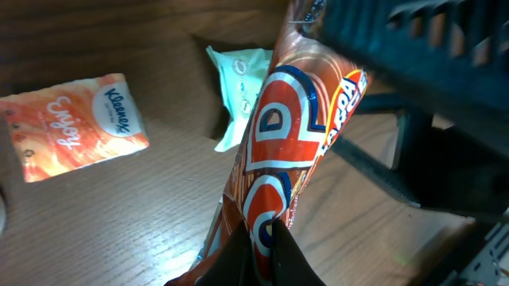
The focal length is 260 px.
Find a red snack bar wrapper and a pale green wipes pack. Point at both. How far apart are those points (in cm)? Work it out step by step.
Red snack bar wrapper: pixel (315, 84), depth ≈ 7.4 cm
Pale green wipes pack: pixel (241, 64), depth ≈ 19.8 cm
Gap in the image plane ≈ 5.2 cm
Depth gap = 19.8 − 7.4 = 12.4 cm
Straight-line distance = √(gap in the image plane² + depth gap²) = √(5.2² + 12.4²) = 13.4 cm
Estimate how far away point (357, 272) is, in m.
0.302
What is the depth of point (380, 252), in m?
0.316
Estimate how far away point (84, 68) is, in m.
0.183
